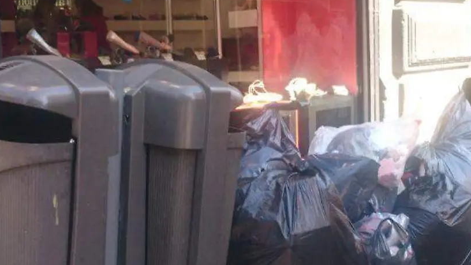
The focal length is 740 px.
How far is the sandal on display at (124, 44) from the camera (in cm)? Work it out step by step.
Edge pixels: (107, 31), (139, 55)
Actual size ≈ 29.4 cm
Size in pixels = sqrt((139 - 107)^2 + (55 - 31)^2) = 40 px
Depth = focal length * actual size / size in pixels = 740 * 29.4 / 40 = 543.9 cm
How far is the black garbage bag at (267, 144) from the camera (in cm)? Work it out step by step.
Edge pixels: (270, 108), (270, 171)
Actual size ≈ 24.0 cm
Size in pixels = 171 - 108 = 63 px
Depth = focal length * actual size / size in pixels = 740 * 24.0 / 63 = 281.9 cm
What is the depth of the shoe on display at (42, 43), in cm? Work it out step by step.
Edge pixels: (30, 29), (60, 56)
Actual size ≈ 20.4 cm
Size in pixels = sqrt((60 - 30)^2 + (56 - 29)^2) = 40 px
Depth = focal length * actual size / size in pixels = 740 * 20.4 / 40 = 377.4 cm
